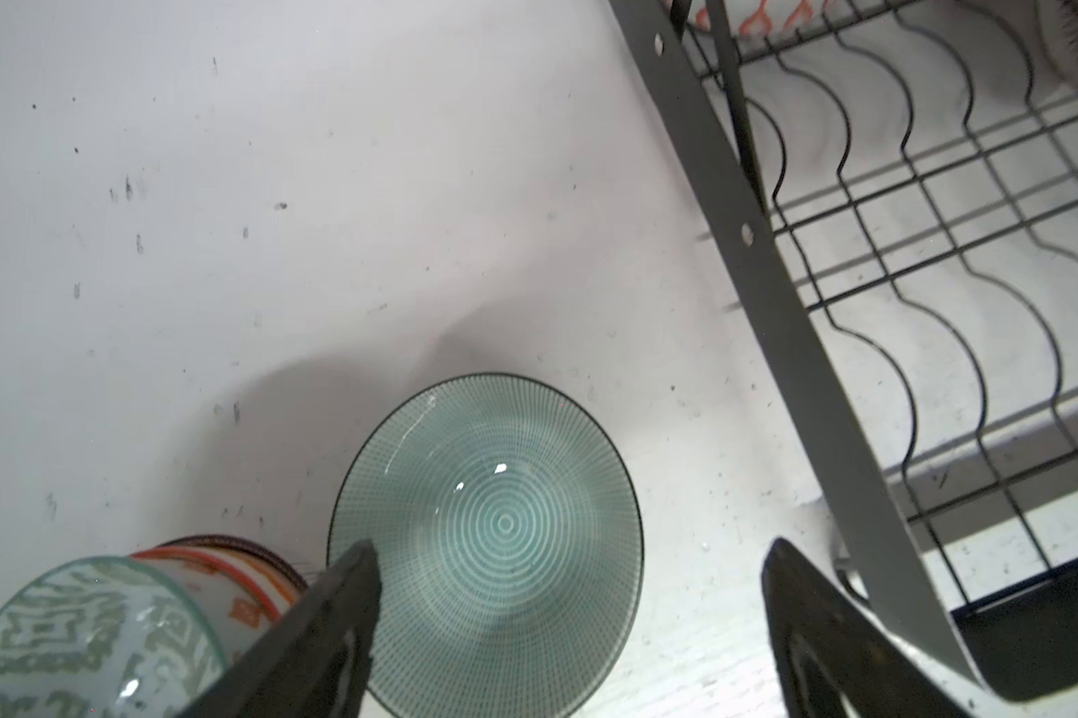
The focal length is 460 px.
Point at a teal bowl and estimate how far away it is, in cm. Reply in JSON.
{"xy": [489, 499], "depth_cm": 21.6}
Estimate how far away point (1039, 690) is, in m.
0.13
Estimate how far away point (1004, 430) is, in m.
0.21
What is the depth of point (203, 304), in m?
0.26
